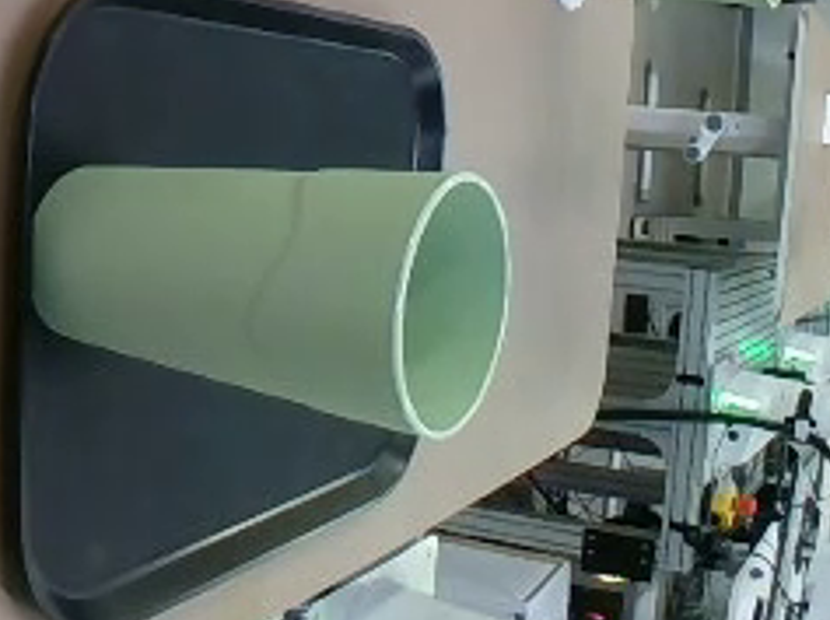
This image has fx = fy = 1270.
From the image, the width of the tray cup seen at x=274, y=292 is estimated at 7 centimeters.
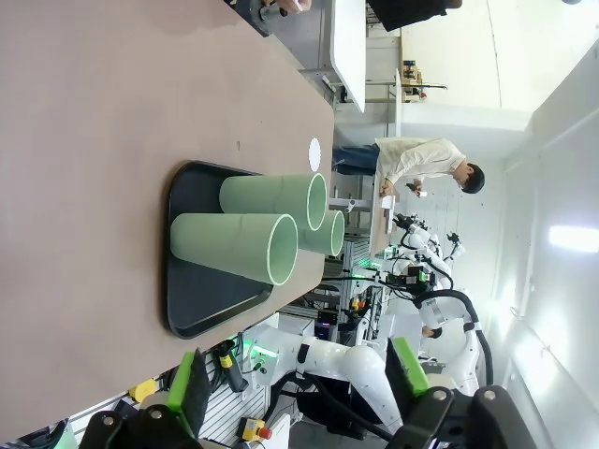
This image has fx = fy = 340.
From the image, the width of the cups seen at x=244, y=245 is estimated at 7 centimeters.
